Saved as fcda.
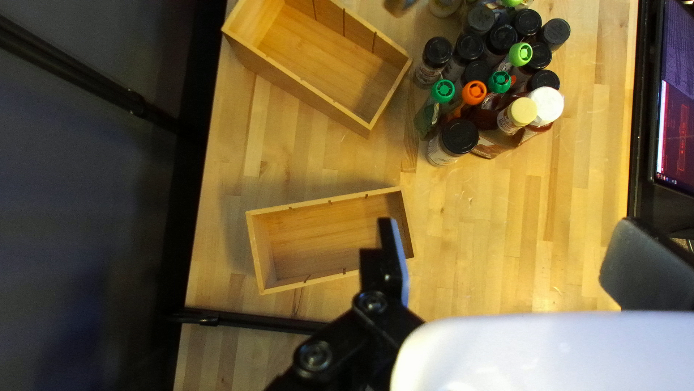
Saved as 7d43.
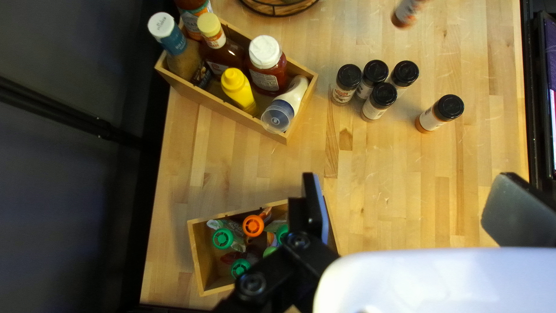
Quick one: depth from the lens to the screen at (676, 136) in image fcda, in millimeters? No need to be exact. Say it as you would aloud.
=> Seven hundred four millimetres.
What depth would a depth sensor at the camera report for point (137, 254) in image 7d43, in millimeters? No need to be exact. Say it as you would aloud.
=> Eight hundred one millimetres.
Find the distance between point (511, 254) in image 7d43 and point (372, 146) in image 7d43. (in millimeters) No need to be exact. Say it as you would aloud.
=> Five hundred eighty millimetres.
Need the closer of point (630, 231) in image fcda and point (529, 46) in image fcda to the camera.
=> Point (630, 231) in image fcda.
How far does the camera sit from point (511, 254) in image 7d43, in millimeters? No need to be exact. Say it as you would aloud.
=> Eighty millimetres.
